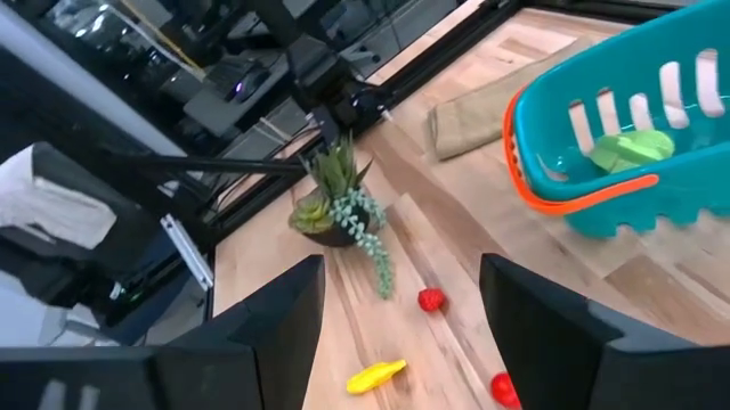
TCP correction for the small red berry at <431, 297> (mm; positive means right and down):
[+47, +157]
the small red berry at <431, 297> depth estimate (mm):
363
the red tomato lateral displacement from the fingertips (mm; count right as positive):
+87
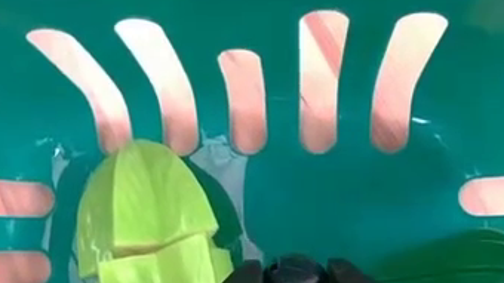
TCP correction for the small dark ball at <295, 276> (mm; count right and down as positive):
[-2, -5]
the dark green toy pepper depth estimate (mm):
134
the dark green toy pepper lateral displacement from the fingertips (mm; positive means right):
+49
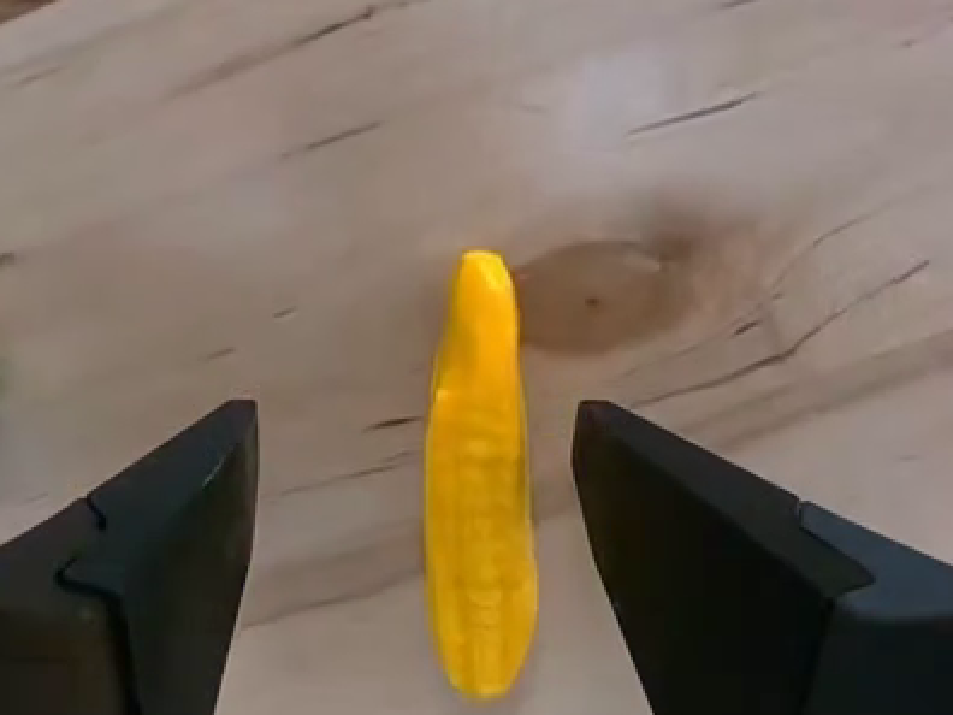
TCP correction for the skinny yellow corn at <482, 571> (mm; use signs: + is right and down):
[+7, +19]
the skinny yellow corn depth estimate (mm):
112
